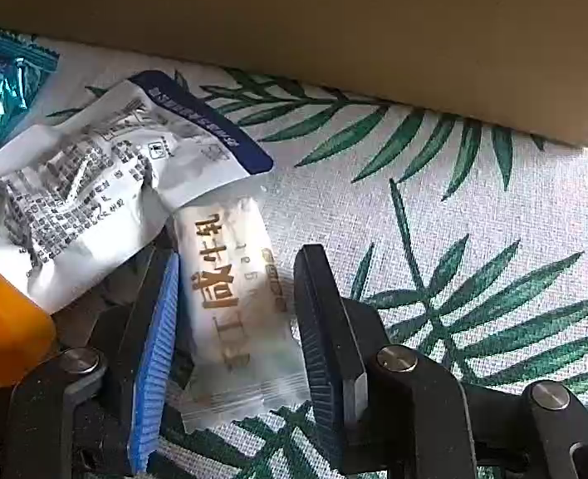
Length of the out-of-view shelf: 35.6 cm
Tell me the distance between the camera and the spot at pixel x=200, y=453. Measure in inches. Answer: 4.4
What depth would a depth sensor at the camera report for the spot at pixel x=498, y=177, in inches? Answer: 5.7
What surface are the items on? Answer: They are on a white cloth printed with green leaves.
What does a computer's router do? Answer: A router passes data between networks, such as a home network and the internet.
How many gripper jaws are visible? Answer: Two jaws
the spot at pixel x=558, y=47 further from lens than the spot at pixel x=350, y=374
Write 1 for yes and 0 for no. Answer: 1
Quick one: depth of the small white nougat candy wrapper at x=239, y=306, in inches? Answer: 4.4
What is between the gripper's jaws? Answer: A small pale wrapped packet with brown characters is between the jaws.
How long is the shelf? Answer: 35.6 cm
